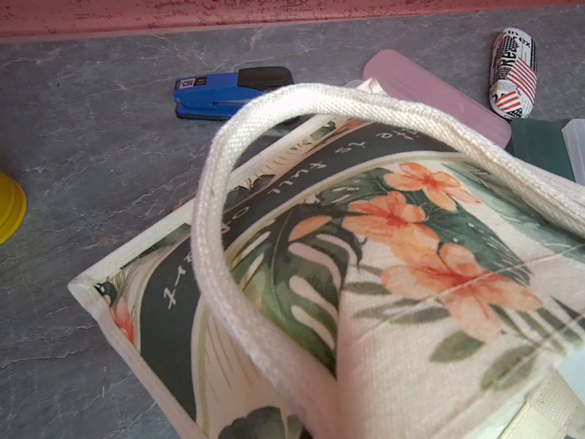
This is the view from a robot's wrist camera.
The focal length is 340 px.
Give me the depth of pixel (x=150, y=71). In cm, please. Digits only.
50.4

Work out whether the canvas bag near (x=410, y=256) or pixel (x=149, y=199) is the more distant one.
pixel (x=149, y=199)

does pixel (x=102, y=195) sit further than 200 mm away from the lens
Yes

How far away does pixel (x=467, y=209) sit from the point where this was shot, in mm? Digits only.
133

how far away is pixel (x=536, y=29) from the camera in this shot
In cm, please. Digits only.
54.3

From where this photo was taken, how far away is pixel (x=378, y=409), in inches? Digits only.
3.0

